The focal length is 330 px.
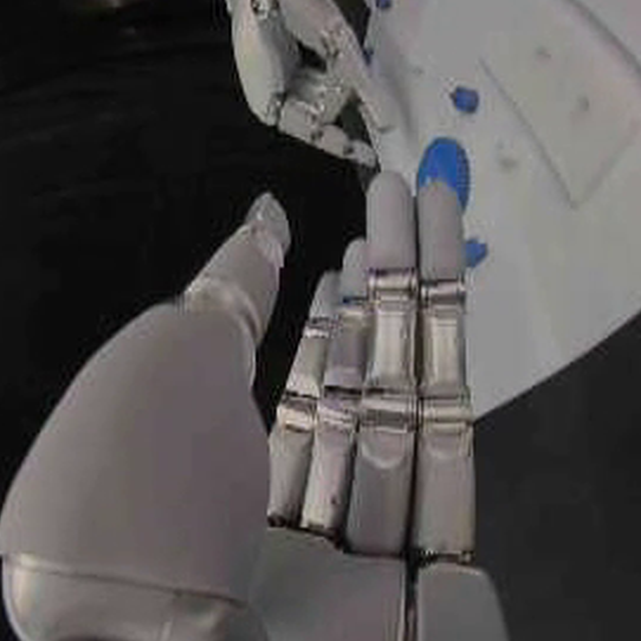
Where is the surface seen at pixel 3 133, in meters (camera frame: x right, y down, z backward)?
(-1.178, -0.630, -0.771)

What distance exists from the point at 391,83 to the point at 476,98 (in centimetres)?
14.7

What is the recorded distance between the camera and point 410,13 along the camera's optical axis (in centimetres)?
24.8

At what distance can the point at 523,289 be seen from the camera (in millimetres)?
189

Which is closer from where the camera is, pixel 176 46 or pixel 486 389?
pixel 486 389

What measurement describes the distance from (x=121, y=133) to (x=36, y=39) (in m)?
0.815

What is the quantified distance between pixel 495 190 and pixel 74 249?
2.982 feet

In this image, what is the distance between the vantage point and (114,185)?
2.637 ft

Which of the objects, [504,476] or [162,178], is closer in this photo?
[504,476]

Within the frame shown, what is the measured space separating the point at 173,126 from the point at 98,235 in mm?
443

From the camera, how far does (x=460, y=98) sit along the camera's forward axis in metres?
0.208

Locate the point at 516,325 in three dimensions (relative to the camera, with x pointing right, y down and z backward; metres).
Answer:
(0.128, 0.001, -0.196)

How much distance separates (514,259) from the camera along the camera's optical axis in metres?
0.195

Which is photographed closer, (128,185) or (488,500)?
(488,500)

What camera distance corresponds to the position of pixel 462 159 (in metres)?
0.229

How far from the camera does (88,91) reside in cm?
95.5

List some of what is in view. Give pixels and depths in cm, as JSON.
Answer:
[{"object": "disc", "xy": [445, 166], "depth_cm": 23.8}]

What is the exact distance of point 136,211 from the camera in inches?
30.83
